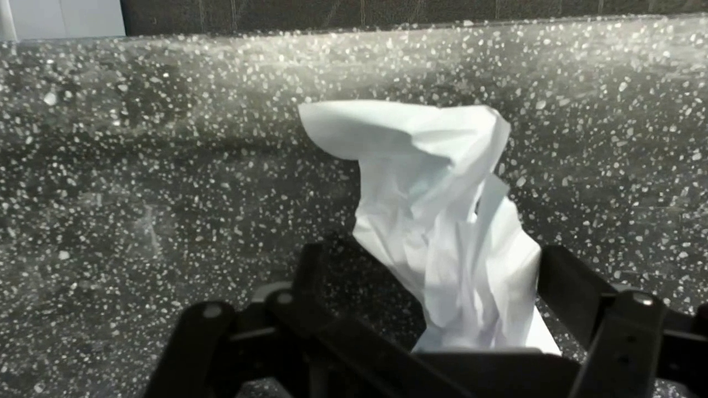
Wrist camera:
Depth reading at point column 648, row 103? 6.3 in.
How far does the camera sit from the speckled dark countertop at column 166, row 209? 7.3 in.
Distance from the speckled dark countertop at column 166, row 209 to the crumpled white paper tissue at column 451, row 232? 5.0 in.
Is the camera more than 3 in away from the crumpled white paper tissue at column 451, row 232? Yes.
